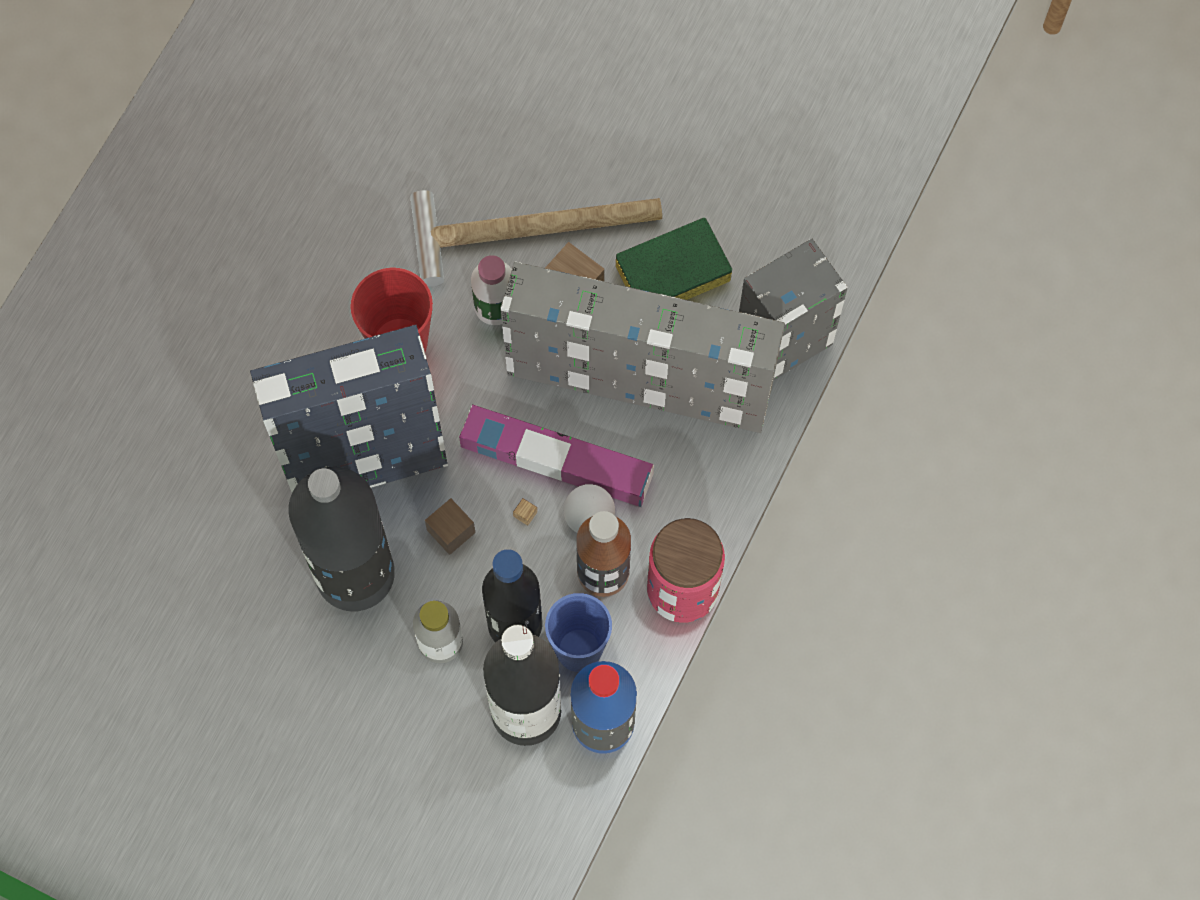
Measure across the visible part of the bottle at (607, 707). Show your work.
Real size ≈ 6.5 cm
Edges: (571, 707), (635, 707)
Apparent size = 635 − 571 = 64 px
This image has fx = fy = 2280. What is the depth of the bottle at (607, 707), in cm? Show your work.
Distance from the camera = focal length × real size / apparent size = 2280 × 6.5 / 64 = 231.6 cm
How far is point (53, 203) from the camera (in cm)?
339.7
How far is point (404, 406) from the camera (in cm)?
234.6
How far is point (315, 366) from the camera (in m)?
2.288
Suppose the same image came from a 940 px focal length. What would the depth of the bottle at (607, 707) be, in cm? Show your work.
Distance from the camera = focal length × real size / apparent size = 940 × 6.5 / 64 = 95.5 cm
